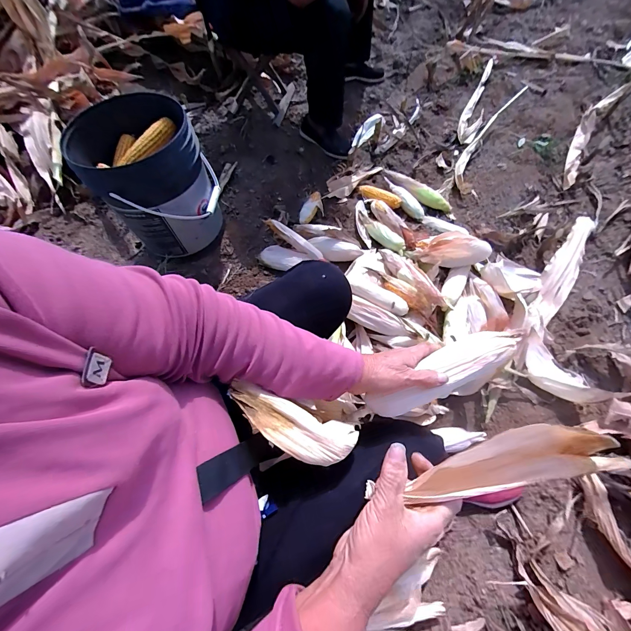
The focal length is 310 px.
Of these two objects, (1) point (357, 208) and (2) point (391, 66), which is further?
(2) point (391, 66)

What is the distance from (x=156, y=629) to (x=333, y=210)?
1.136m

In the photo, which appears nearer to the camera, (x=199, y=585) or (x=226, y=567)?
(x=199, y=585)

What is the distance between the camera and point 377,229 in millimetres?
1029

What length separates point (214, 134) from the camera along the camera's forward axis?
1.282 m

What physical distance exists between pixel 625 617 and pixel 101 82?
2310 millimetres

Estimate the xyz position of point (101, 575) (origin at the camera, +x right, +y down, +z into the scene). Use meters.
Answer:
(-0.124, 0.151, 0.179)

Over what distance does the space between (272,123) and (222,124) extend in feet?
0.750

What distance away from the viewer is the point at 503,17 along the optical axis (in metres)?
1.764

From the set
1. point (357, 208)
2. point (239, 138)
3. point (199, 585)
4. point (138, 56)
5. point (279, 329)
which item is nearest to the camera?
point (199, 585)

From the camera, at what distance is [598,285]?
989mm

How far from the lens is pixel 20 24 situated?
1.131 meters

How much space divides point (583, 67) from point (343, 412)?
2168 mm

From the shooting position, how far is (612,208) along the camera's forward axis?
1106 millimetres

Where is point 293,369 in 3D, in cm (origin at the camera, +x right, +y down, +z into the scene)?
(-2.5, 6.3, 35.7)

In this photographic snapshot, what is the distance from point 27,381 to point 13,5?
1.699 m

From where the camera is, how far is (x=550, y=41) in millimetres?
1588

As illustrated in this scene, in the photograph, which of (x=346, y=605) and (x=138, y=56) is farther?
(x=138, y=56)

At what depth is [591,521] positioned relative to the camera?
2.344 ft

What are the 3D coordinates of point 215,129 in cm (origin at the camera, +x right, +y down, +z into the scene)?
(-42.0, -78.4, 129.8)

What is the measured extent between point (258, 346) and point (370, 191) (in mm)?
973

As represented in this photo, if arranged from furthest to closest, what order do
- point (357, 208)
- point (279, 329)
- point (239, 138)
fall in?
point (239, 138)
point (357, 208)
point (279, 329)

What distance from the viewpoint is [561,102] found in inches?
55.79
